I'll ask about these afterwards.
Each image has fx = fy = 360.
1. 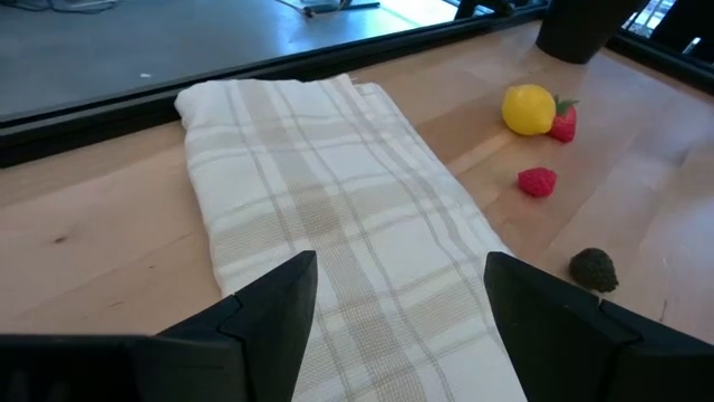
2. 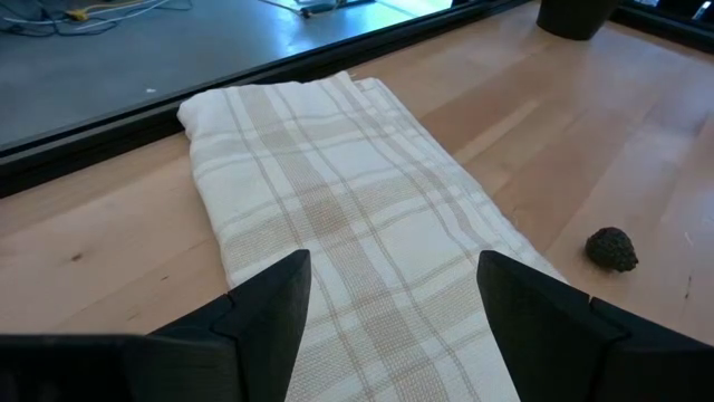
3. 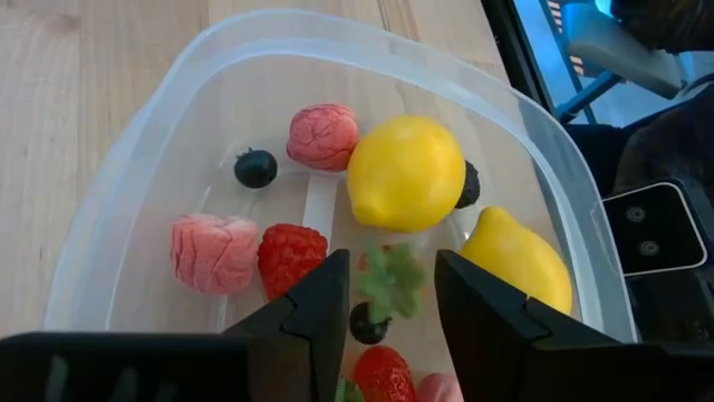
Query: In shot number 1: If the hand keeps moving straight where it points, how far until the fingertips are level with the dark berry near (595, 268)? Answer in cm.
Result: 10.5 centimetres.
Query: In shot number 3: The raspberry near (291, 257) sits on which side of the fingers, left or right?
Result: Left.
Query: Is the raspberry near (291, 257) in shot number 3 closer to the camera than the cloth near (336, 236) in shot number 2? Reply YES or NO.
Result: YES.
